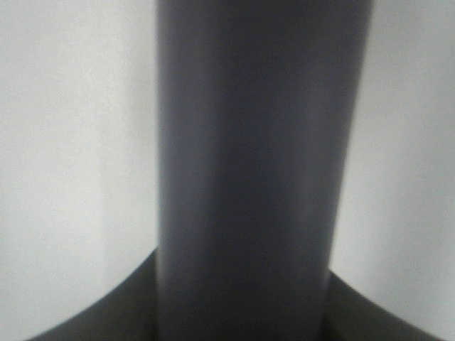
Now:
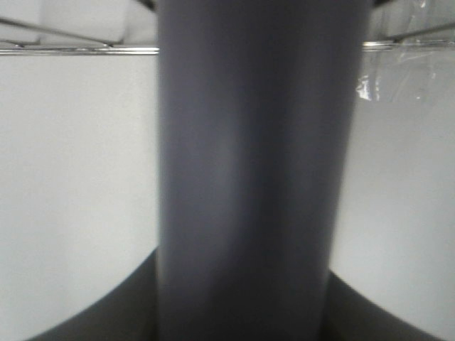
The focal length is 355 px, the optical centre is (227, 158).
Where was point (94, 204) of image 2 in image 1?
[29, 54]
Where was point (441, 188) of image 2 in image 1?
[400, 46]
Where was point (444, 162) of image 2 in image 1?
[405, 16]
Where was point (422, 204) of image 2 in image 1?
[381, 63]
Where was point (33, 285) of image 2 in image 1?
out of view
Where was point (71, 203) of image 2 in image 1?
[2, 52]
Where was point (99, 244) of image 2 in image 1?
[38, 105]
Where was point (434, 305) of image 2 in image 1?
[384, 174]
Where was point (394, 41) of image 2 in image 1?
out of view
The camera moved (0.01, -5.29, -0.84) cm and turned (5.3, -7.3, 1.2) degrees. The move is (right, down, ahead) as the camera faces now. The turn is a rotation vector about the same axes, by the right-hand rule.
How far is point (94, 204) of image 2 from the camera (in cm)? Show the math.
Same point in image 1: (29, 54)
Lens distortion: small
Without the rotation = (29, 54) rotated by (-5.3, 7.3, -1.2) degrees = (86, 97)
Disparity in y = 97 - 204 = -107 px
Pixels from centre = 97 - 158 = -61 px
Depth = (focal length · move down - pixels from centre · move ahead) / disparity = (355 · (-5.29) - (-61) · (-0.84)) / (-107) = (-1877.95 - 51.24) / (-107) = -1929.19 / (-107) = 18.0 cm
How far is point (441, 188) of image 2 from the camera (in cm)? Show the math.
Same point in image 1: (400, 46)
Lens distortion: small
Without the rotation = (400, 46) rotated by (-5.3, 7.3, -1.2) degrees = (452, 70)
Disparity in y = 70 - 188 = -118 px
Pixels from centre = 70 - 158 = -88 px
Depth = (focal length · move down - pixels from centre · move ahead) / disparity = (355 · (-5.29) - (-88) · (-0.84)) / (-118) = (-1877.95 - 73.92) / (-118) = -1951.87 / (-118) = 16.5 cm
